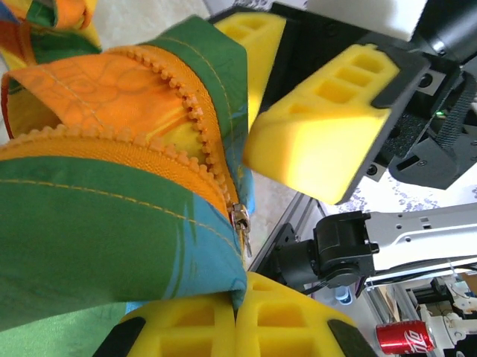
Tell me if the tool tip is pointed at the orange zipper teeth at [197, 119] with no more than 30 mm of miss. no
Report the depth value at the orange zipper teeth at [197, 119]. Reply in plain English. About 77 mm.
